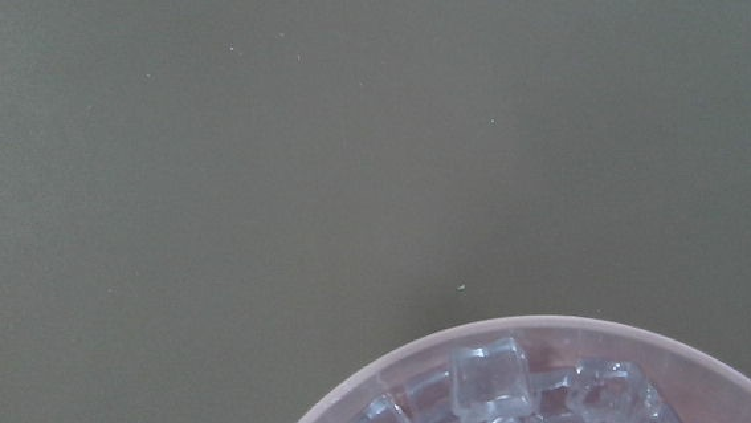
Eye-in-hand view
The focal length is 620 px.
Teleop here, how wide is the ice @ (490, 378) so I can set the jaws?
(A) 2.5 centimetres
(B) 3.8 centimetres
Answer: A
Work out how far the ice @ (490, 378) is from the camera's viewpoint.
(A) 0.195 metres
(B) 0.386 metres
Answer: A
